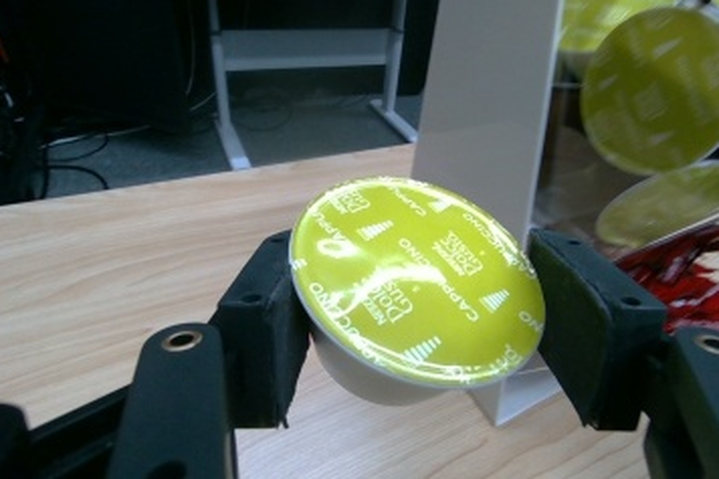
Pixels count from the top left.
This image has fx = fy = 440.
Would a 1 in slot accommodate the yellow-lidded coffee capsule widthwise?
no
